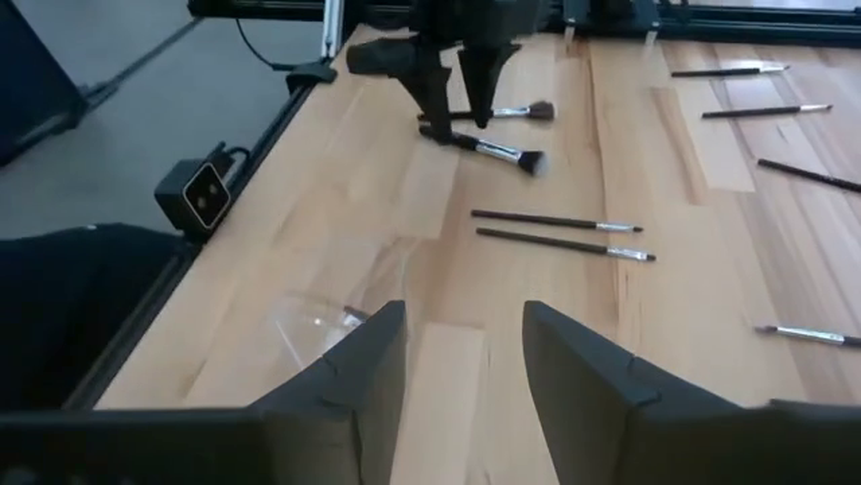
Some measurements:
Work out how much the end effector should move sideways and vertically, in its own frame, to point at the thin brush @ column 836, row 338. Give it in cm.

Move 26.6 centimeters to the right and 10.6 centimeters down.

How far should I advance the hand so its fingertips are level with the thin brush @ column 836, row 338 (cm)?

15.7 centimeters.

